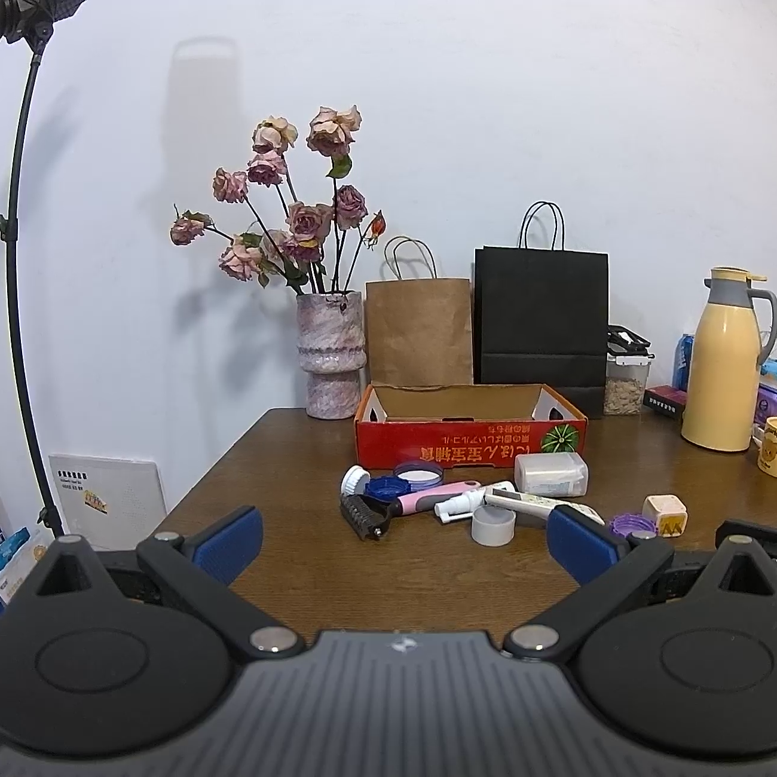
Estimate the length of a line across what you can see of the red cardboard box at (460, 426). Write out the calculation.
Actual size ≈ 32.9 cm
Edge pixels: (355, 426), (586, 426)
Apparent size = 586 - 355 = 231 px
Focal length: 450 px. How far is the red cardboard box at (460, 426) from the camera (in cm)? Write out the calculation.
Depth = focal length × actual size / apparent size = 450 × 32.9 / 231 = 64.1 cm
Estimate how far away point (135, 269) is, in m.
0.90
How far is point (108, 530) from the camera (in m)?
1.07
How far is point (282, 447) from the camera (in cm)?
71.3
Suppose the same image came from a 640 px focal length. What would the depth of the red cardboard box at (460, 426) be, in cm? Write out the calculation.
Depth = focal length × actual size / apparent size = 640 × 32.9 / 231 = 91.2 cm
